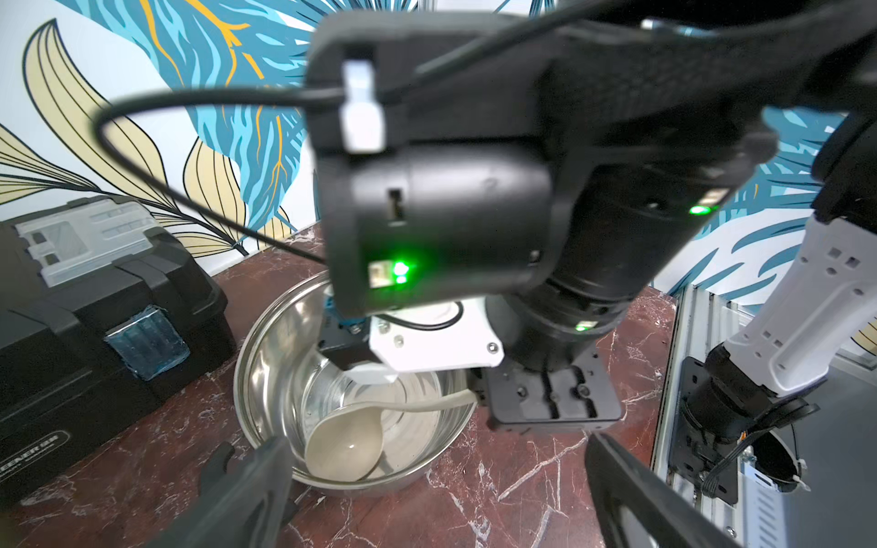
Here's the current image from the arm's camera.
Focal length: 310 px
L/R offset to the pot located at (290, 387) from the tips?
left by 18.2 cm
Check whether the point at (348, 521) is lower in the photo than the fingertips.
yes
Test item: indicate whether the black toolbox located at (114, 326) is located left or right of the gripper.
left
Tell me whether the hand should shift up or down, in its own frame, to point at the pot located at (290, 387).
down
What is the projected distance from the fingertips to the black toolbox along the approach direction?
18.4 cm
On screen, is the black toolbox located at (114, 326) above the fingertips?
yes
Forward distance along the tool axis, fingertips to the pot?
21.6 cm
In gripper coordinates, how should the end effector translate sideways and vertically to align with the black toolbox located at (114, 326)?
left by 31.8 cm and down by 9.2 cm
